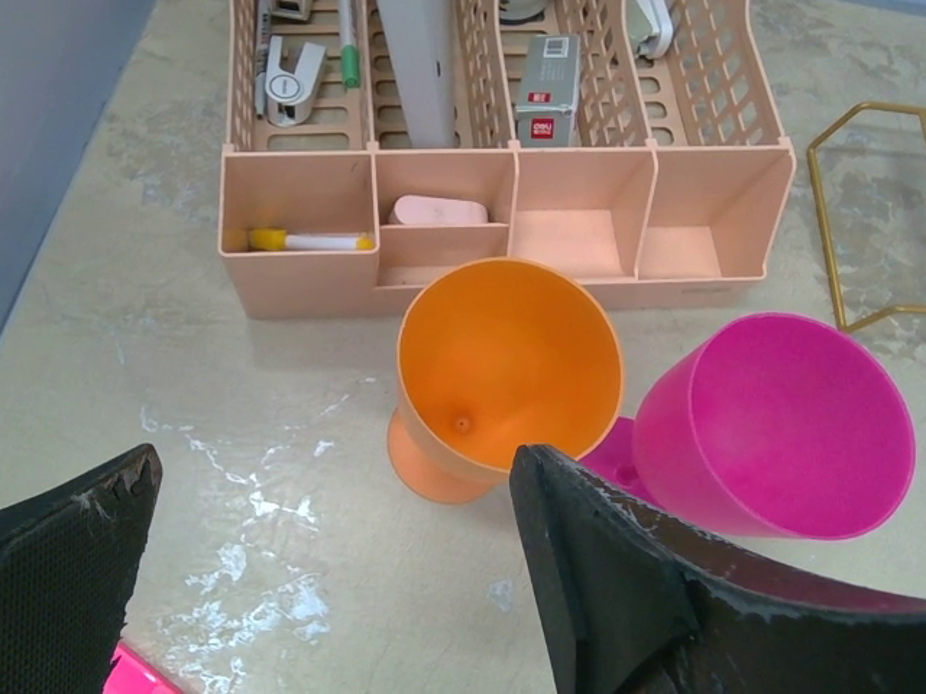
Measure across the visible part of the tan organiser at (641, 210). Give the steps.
Actual size ≈ 32.7 cm
Edge pixels: (223, 159), (793, 159)
Size in pixels = 793 − 223 = 570 px
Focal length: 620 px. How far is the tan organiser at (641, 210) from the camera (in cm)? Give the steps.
Depth = focal length × actual size / size in pixels = 620 × 32.7 / 570 = 35.6 cm
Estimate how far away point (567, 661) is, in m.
0.119
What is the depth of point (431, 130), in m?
0.343
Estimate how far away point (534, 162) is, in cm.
35.8
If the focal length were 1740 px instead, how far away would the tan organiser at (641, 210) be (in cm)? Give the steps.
Depth = focal length × actual size / size in pixels = 1740 × 32.7 / 570 = 99.8 cm
